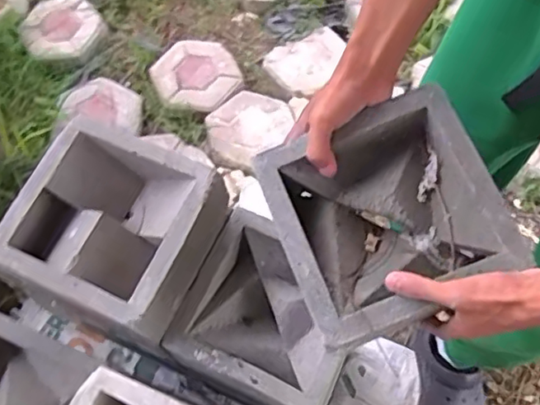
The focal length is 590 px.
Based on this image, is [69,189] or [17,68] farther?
[17,68]

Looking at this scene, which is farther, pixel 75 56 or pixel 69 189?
pixel 75 56

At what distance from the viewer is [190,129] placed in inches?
52.56

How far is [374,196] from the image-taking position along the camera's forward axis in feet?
1.88

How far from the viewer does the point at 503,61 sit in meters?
0.60

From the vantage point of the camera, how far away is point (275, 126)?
1332 millimetres

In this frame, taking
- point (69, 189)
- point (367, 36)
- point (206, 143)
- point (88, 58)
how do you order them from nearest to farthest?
1. point (367, 36)
2. point (69, 189)
3. point (206, 143)
4. point (88, 58)

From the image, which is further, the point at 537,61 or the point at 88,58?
the point at 88,58

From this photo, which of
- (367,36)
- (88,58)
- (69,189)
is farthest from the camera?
(88,58)

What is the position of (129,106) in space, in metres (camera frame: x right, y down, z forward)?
(-0.323, -0.220, 1.365)

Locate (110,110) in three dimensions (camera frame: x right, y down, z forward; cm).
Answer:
(-36.3, -21.0, 135.2)

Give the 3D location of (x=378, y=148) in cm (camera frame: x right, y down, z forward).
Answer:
(11.0, -5.5, 59.9)

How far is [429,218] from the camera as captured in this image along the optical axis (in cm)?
57.0

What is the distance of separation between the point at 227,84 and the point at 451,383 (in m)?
0.82

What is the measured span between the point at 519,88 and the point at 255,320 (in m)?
0.41

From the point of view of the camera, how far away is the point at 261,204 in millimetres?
1298

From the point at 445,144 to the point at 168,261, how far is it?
309 mm

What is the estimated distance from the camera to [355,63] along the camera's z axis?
54.5cm

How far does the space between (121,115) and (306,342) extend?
831 mm

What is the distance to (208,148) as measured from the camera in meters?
1.31

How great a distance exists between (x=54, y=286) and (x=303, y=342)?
0.30 m

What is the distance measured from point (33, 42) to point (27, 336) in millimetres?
944

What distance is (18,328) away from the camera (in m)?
0.70
